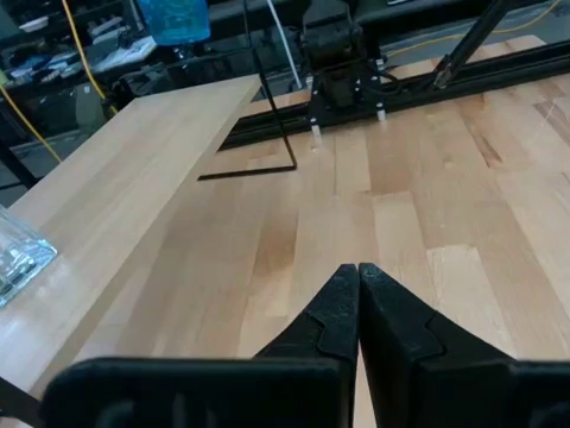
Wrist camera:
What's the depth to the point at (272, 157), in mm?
617mm
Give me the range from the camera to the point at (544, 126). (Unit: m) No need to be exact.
0.47m
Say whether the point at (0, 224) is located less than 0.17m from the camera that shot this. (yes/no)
no
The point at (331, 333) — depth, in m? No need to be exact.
0.07m
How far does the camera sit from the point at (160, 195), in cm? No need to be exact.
32cm
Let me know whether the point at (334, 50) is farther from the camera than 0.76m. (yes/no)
no
